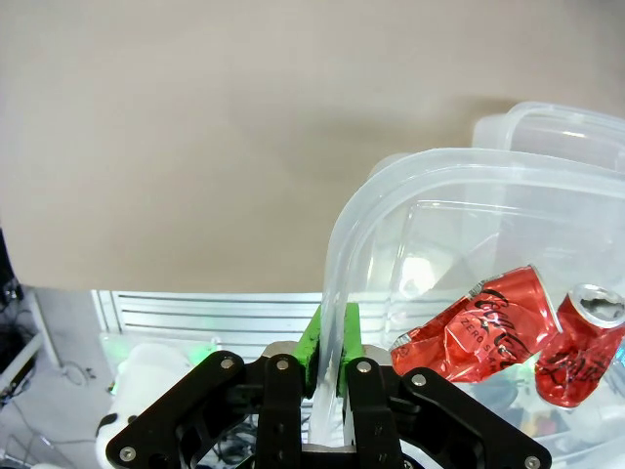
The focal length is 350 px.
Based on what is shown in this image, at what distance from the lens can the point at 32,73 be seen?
297mm

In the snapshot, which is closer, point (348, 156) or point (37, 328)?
point (348, 156)

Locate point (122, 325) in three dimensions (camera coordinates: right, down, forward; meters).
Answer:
(-0.355, 0.161, 0.584)

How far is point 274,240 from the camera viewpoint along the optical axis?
385 millimetres

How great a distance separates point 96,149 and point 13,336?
185.5cm

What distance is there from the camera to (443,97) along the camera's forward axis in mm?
334

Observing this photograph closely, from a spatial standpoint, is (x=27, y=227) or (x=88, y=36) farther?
(x=27, y=227)

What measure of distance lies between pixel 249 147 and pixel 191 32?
13.7cm

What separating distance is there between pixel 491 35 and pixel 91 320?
1.77 meters

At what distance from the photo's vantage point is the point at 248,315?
0.58m

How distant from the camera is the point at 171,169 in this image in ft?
1.16

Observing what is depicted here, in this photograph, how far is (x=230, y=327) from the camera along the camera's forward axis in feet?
1.93

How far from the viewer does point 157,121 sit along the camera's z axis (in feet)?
1.09

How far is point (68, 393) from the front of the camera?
61.87 inches

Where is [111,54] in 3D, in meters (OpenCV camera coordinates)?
(-0.216, -0.200, 0.302)

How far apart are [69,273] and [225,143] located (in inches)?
10.88

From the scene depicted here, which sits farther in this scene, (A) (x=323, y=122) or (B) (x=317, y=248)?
(B) (x=317, y=248)

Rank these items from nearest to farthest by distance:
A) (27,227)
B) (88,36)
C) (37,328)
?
(88,36) < (27,227) < (37,328)

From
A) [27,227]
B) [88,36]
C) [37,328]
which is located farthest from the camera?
[37,328]

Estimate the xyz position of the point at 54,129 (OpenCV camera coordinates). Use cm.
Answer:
(-30.5, -13.0, 32.5)

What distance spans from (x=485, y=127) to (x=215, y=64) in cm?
29.3

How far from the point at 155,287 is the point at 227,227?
124mm

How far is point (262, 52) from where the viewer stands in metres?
0.31
